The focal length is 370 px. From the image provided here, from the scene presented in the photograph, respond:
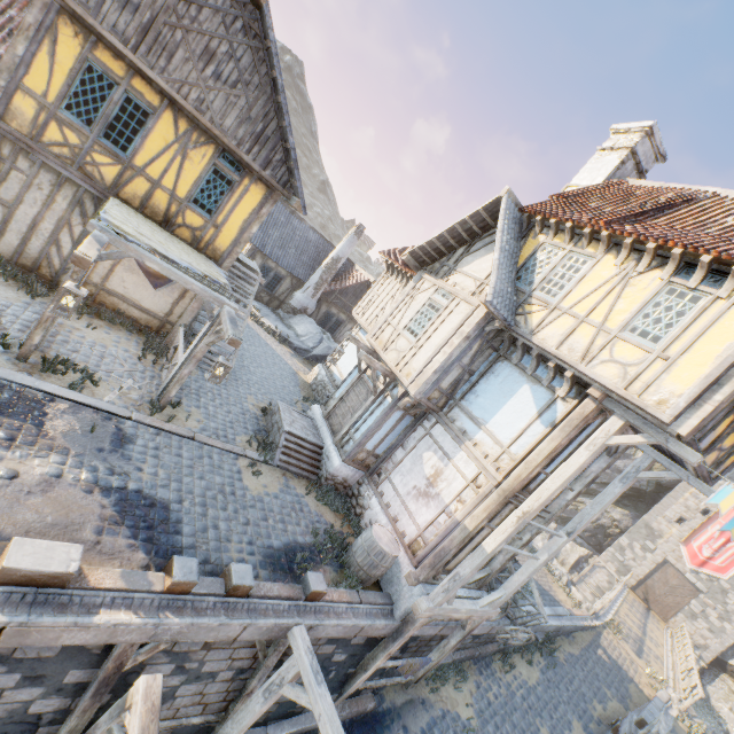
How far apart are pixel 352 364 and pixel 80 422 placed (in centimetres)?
1068

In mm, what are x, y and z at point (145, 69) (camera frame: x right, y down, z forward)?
(-5003, -6709, 8273)

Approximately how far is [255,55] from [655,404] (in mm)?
11644

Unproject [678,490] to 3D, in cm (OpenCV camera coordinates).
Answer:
(2734, 1082, 3222)

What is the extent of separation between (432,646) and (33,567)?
34.7 ft

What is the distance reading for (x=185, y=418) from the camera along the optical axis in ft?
30.6

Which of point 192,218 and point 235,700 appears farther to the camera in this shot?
point 192,218

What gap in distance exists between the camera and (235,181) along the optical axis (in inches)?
405

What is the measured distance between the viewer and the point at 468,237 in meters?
11.7

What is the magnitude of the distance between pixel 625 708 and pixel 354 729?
42.5 ft

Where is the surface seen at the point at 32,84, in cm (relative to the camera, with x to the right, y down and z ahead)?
(-723, -612, 794)

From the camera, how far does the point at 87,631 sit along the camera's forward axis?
466cm

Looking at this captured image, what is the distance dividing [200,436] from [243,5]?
10097mm

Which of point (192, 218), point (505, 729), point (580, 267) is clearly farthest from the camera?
point (505, 729)

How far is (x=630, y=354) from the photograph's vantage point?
7.27 metres

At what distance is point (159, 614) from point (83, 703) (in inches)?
61.9

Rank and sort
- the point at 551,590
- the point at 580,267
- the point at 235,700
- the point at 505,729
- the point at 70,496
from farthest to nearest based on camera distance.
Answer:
the point at 551,590, the point at 505,729, the point at 580,267, the point at 235,700, the point at 70,496

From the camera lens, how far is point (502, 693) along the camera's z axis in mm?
12039

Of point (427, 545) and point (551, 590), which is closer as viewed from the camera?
point (427, 545)

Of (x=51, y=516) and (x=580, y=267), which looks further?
(x=580, y=267)

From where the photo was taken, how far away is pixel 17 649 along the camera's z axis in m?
4.55

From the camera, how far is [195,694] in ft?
20.9

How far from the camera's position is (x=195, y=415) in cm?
970
